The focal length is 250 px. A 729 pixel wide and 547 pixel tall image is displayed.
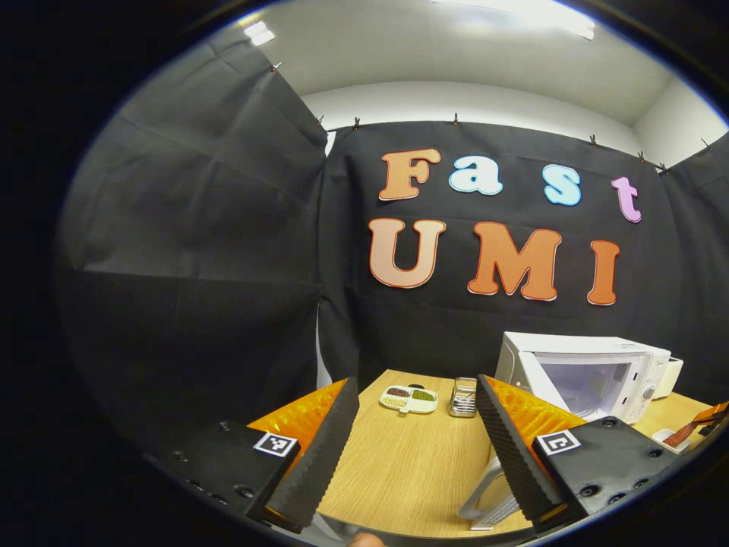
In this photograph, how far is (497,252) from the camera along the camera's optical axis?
32.07 inches

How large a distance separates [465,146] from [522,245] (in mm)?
608

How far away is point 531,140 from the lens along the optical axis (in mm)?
810

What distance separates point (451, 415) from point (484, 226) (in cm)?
76.2

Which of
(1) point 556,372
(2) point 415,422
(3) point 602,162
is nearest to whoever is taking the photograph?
(1) point 556,372

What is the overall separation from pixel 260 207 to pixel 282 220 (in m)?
0.127

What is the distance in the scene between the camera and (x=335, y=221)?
3.701 feet

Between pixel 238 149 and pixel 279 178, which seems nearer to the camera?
pixel 238 149

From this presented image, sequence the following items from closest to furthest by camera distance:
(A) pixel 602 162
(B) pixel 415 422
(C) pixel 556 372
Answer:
(C) pixel 556 372
(B) pixel 415 422
(A) pixel 602 162

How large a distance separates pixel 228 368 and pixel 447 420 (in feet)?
2.118

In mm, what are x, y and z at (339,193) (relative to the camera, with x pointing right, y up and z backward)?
(-135, 445, -1143)

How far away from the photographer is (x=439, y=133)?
996 mm

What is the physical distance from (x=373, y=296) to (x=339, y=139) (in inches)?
40.07

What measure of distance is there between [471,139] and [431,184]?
36.9 cm

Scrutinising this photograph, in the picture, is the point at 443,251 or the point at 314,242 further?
the point at 314,242

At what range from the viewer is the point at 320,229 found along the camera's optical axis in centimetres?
112.3

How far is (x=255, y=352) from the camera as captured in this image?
72.3 cm

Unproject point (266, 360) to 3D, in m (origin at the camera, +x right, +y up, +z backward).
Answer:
(-0.359, -0.338, -0.765)

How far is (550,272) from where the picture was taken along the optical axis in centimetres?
72.9

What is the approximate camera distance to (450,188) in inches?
36.45

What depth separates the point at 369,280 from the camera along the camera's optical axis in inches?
40.91

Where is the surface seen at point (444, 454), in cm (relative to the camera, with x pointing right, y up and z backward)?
(13.3, -40.6, -33.3)

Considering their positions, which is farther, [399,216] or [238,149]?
[399,216]
